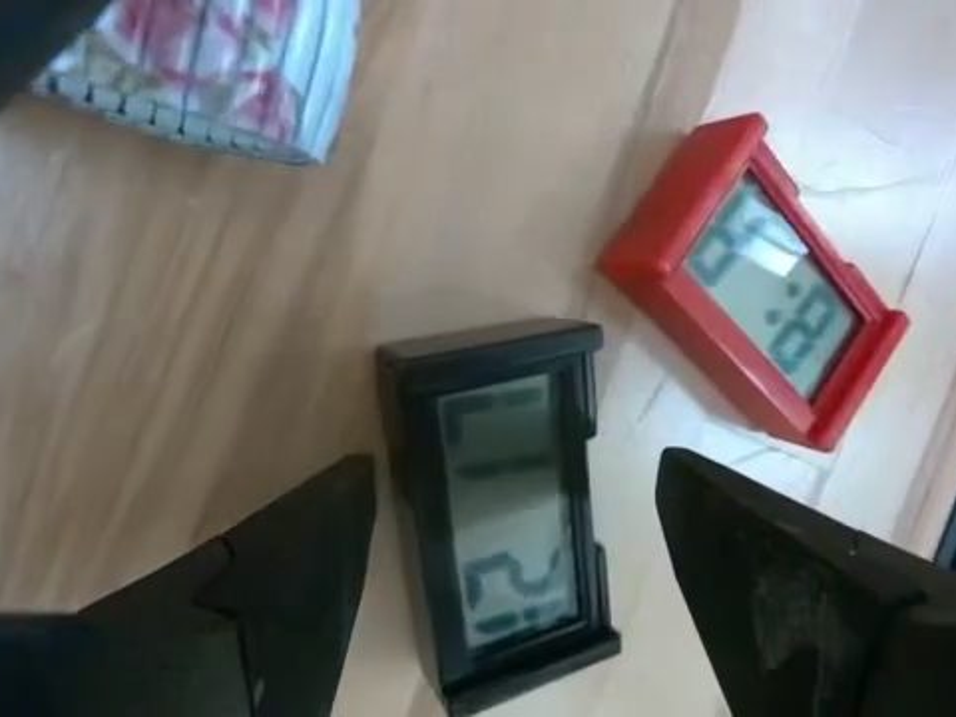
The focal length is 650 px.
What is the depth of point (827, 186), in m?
0.148
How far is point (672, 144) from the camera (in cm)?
12.8
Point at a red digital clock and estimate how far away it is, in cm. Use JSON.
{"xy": [755, 279], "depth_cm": 12.4}
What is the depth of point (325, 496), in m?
0.084
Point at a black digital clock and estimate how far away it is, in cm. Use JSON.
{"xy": [500, 508], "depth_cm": 10.6}
